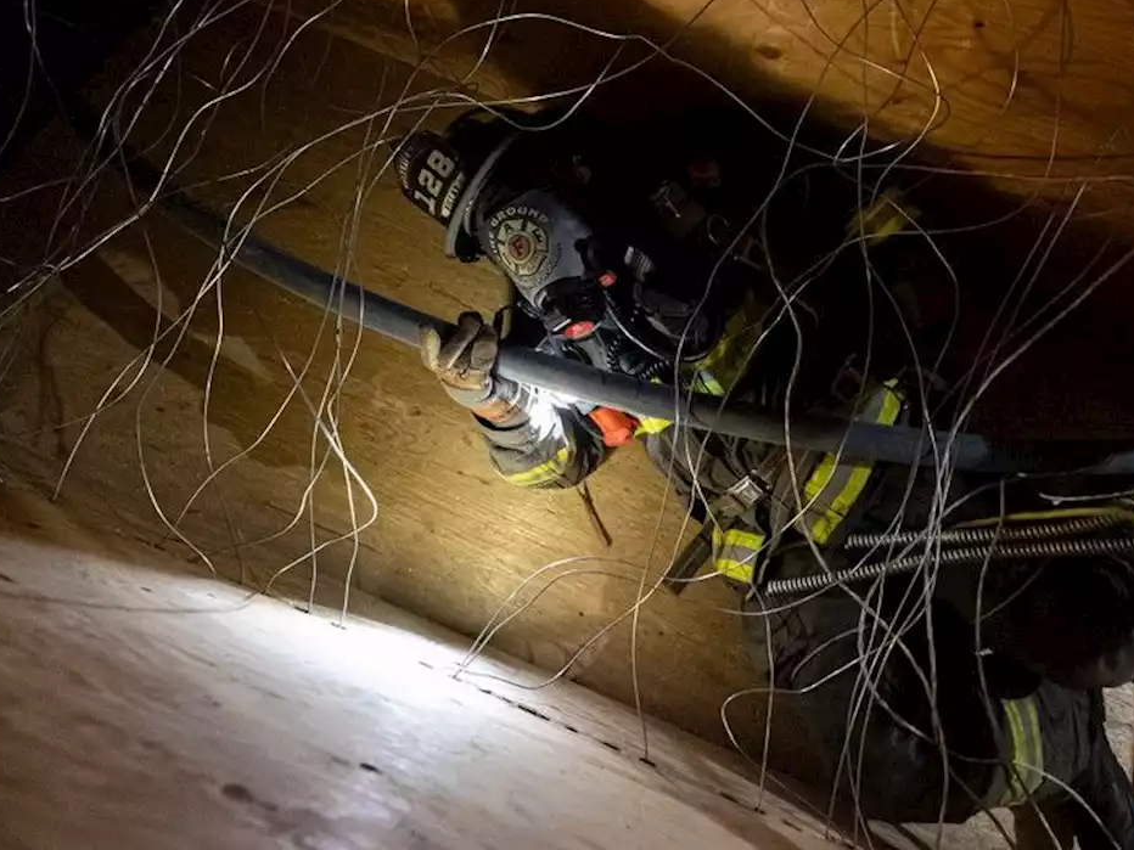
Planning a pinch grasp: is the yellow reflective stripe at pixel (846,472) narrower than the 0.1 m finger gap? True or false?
True
